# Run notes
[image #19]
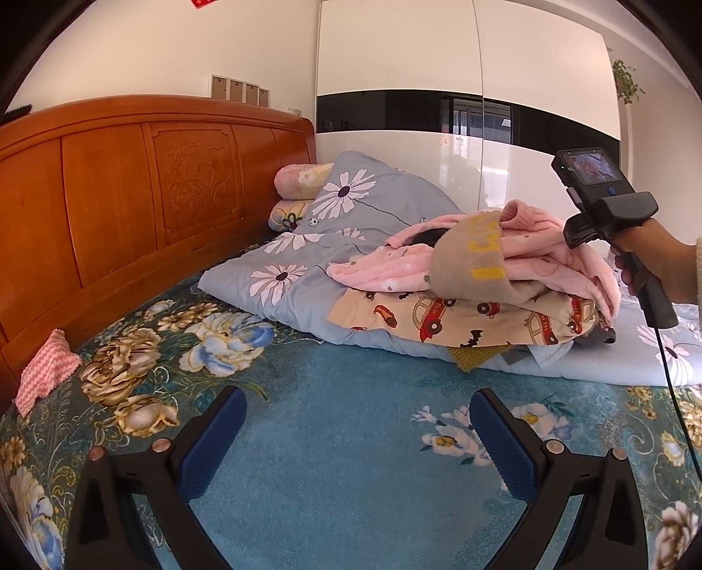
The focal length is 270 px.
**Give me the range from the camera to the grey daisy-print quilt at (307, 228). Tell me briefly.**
It's roughly 0.824 meters from the lens.

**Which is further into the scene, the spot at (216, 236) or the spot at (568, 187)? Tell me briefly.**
The spot at (216, 236) is deeper.

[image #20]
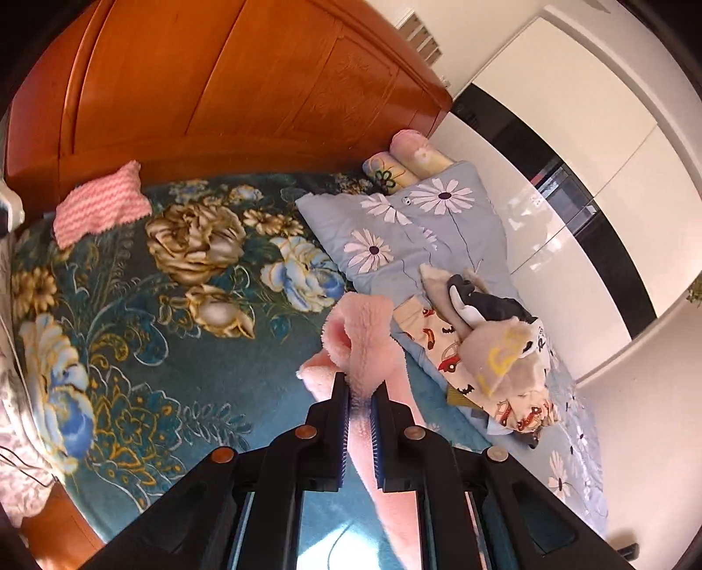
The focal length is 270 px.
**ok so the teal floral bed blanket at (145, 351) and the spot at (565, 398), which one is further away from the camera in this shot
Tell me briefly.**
I think the spot at (565, 398).

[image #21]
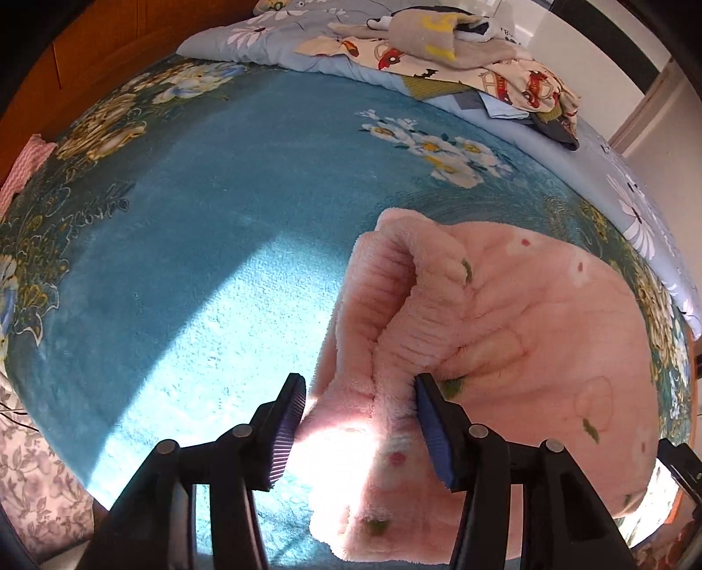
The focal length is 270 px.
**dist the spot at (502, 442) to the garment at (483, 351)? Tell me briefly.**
0.052 meters

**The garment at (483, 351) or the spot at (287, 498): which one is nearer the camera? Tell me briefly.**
It's the garment at (483, 351).

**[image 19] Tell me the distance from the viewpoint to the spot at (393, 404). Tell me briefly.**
Approximately 0.347 meters.

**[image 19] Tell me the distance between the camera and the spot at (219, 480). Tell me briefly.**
Its depth is about 0.226 meters.

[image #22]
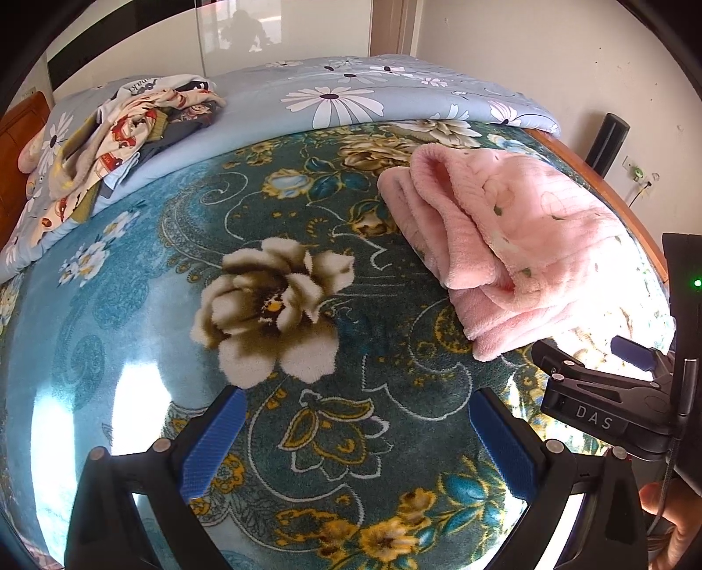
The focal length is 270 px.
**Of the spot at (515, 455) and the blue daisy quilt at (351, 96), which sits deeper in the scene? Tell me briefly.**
The blue daisy quilt at (351, 96) is more distant.

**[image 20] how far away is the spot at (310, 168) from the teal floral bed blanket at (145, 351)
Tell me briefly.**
roughly 0.779 meters

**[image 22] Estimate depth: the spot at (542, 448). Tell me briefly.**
0.062 meters or so.

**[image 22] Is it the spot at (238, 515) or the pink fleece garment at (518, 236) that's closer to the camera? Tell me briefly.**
Looks like the spot at (238, 515).

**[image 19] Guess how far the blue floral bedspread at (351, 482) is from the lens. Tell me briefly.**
0.243 meters, roughly.

